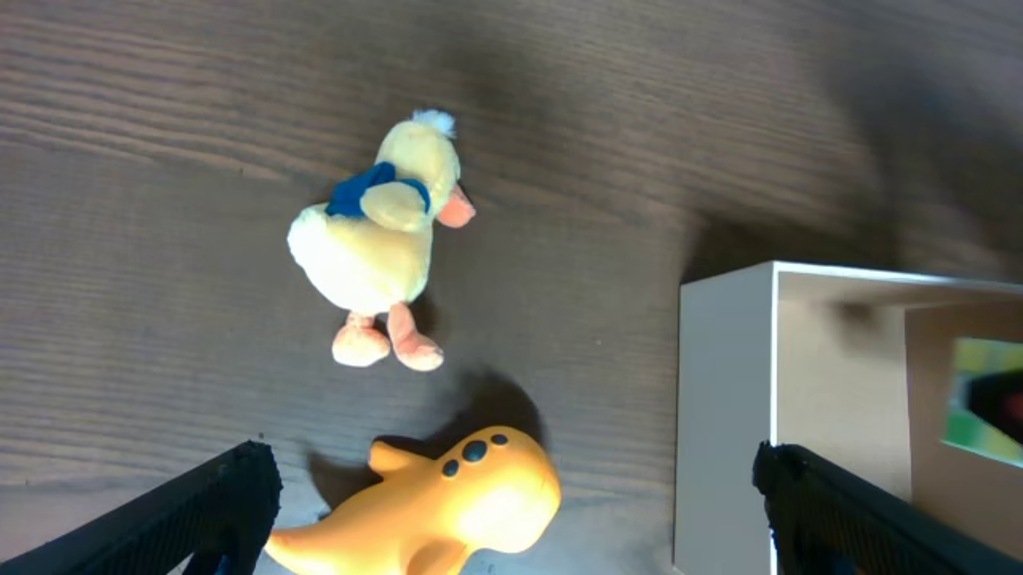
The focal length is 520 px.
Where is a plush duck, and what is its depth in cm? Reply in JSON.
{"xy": [360, 237], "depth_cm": 26.6}
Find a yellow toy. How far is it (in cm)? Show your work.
Position in the image: (459, 503)
Endpoints: (323, 519), (559, 489)
Size in pixels = sqrt((559 - 323)**2 + (519 - 489)**2) = 238 px
Real size ~ 12.3 cm
Distance from the camera = focal length * real size / size in pixels = 520 * 12.3 / 238 = 26.9 cm
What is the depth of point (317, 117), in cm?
33.3
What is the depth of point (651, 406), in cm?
34.8
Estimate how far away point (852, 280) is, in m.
0.285
